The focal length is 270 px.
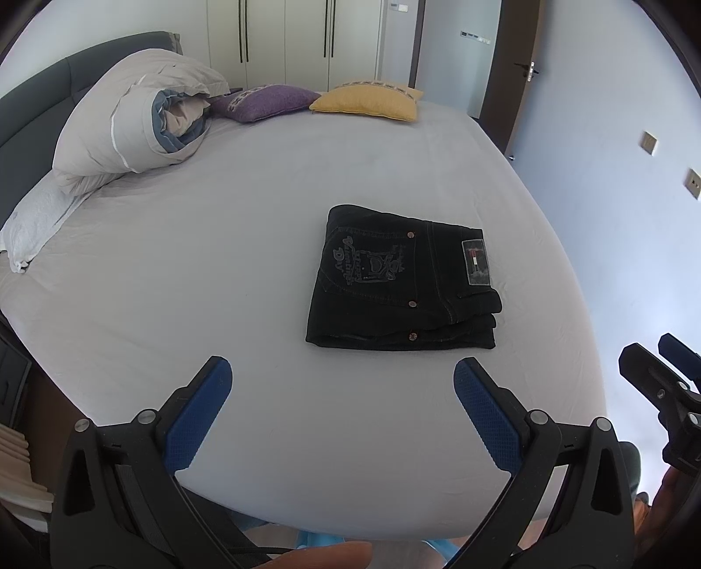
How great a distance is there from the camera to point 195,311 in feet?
1.07

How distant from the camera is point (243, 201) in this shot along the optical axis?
489mm

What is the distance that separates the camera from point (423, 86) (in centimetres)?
232.9

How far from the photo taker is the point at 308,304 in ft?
1.12

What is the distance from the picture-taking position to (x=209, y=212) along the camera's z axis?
468 mm

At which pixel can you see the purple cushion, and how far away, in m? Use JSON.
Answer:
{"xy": [267, 101], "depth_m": 0.785}

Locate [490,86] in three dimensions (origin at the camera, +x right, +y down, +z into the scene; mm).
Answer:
(1514, -2035, 1835)

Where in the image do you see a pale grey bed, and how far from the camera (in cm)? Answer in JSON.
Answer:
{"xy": [218, 263], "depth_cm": 38.3}

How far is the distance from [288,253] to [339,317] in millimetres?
141

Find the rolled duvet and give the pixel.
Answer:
(131, 127)

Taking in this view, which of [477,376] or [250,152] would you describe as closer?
[477,376]

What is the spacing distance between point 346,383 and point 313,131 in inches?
28.89

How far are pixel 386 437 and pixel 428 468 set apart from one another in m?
0.06

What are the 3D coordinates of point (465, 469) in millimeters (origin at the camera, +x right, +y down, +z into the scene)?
(129, 192, 208)

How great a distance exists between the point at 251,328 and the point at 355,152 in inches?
20.83

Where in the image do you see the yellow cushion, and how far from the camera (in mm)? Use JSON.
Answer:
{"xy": [368, 101], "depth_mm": 806}

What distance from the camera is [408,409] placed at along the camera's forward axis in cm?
25.7

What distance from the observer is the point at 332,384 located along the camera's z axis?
0.28 metres

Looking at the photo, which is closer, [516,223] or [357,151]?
[516,223]

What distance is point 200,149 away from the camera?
686mm

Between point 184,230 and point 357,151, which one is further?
point 357,151
